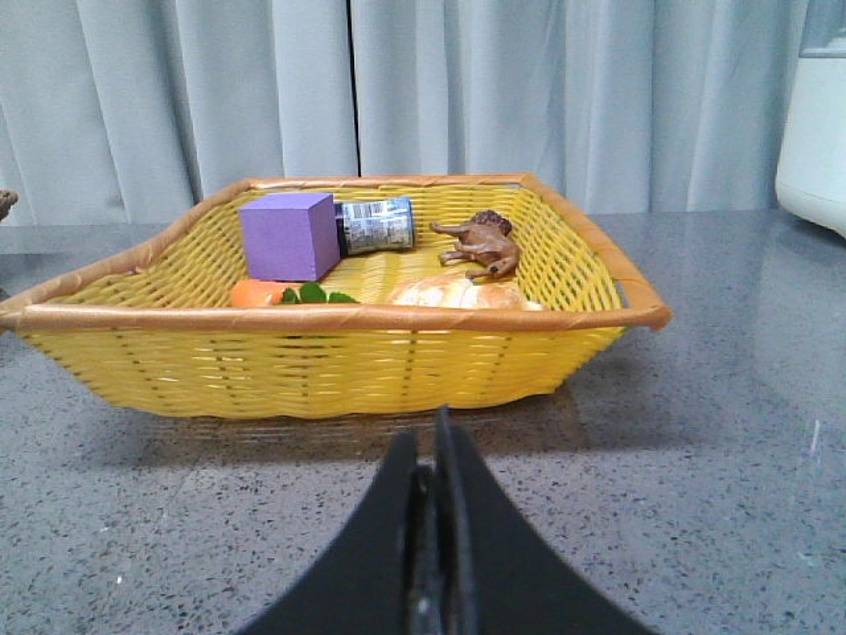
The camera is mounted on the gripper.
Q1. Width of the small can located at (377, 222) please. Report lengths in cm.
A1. 4.4

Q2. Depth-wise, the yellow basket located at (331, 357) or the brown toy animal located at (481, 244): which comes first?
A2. yellow basket

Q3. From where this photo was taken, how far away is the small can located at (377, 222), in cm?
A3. 57.6

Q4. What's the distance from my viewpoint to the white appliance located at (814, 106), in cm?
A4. 60.3

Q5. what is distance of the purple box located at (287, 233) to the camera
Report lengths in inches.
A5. 20.1

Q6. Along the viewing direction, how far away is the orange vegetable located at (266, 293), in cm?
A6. 37.6

